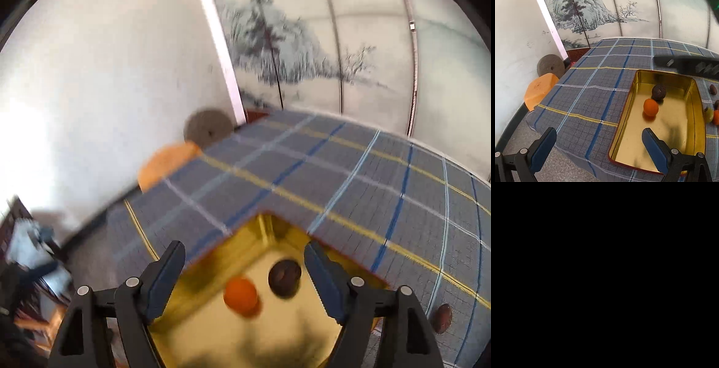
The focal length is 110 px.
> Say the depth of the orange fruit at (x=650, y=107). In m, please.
0.22 m
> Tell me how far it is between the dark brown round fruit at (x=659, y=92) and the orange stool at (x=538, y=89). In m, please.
0.79 m
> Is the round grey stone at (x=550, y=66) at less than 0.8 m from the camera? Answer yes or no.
no
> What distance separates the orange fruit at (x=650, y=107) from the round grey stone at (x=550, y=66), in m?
1.58 m
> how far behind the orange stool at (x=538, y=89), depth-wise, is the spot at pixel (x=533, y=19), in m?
0.32 m
